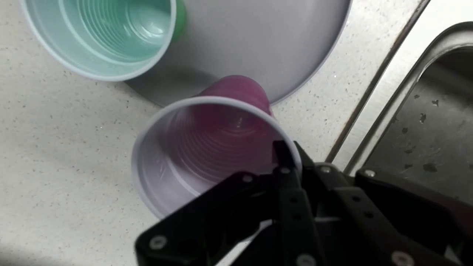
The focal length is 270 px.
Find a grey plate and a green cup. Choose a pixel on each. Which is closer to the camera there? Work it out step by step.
Grey plate: pixel (266, 41), depth ≈ 28.0 cm
Green cup: pixel (111, 37), depth ≈ 23.1 cm
Comparison: 23.1 < 28.0
Closer to the camera: green cup
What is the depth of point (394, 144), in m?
0.47
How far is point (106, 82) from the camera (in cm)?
29.5
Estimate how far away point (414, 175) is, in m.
0.49
